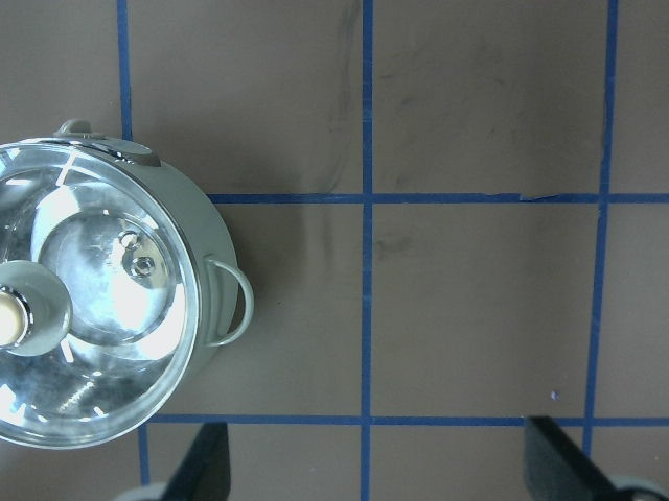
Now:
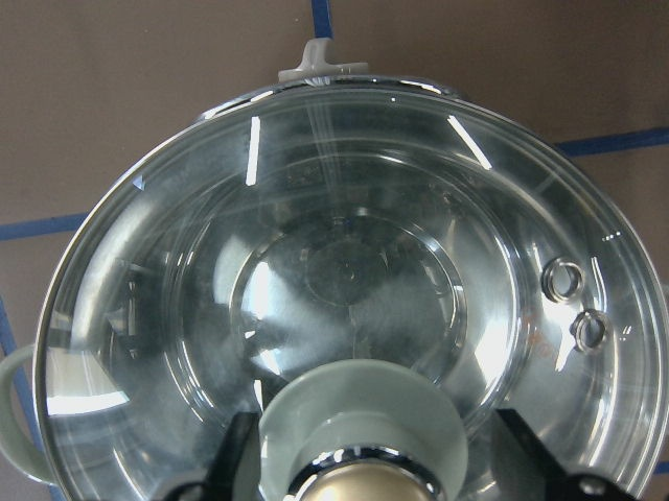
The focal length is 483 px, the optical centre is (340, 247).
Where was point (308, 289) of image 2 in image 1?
[87, 256]
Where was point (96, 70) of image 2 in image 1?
out of view
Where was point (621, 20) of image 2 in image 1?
[297, 128]
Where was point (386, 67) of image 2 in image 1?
[160, 136]
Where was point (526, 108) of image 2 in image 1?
[240, 170]
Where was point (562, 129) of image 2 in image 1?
[262, 186]
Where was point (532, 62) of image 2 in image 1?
[245, 145]
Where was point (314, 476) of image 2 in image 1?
out of view
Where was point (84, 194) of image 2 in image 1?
out of view
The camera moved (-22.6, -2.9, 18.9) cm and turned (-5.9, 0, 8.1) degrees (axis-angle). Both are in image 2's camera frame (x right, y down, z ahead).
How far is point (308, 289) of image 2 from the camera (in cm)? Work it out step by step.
Same point in image 1: (87, 256)
Lens distortion: small
Without the rotation = (87, 256) rotated by (5.9, 0, -8.1) degrees = (87, 242)
Shift in x = 87 - 308 = -221 px
Pixels from centre = 87 - 340 = -253 px
Depth = (focal length * move right - pixels from centre * move ahead) / shift = (483 * (-22.6) - (-253) * 18.9) / (-221) = (-10915.8 - (-4781.7)) / (-221) = -6134.1 / (-221) = 27.8 cm
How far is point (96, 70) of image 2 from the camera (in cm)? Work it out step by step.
Same point in image 1: out of view, so can't triangulate
Estimated depth ~ 28.5 cm
